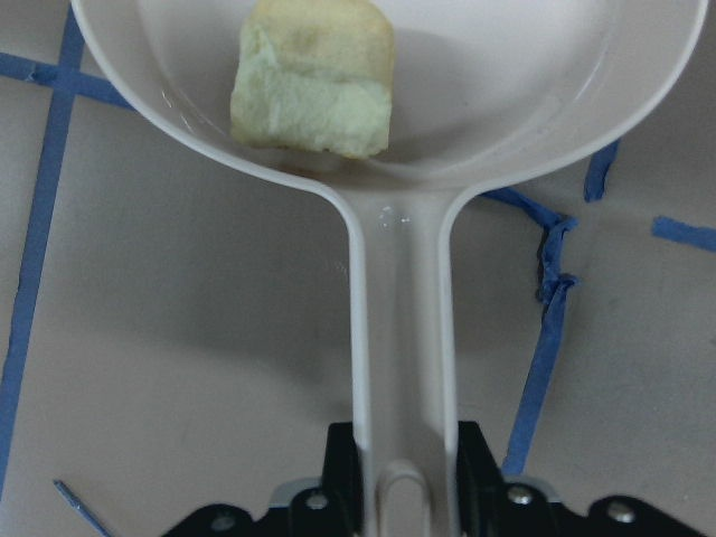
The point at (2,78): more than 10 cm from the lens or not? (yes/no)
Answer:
yes
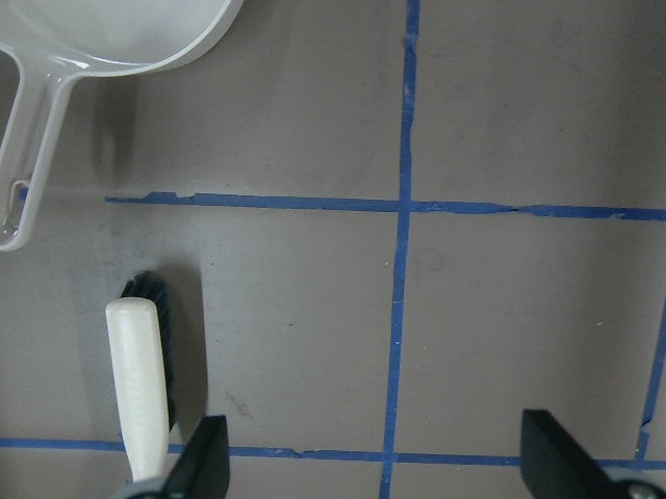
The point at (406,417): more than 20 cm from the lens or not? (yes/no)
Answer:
yes
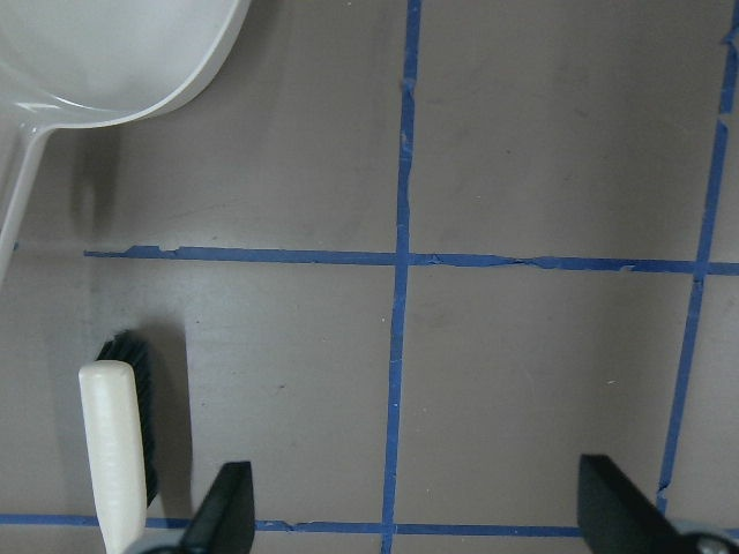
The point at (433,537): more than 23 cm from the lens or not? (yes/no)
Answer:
yes
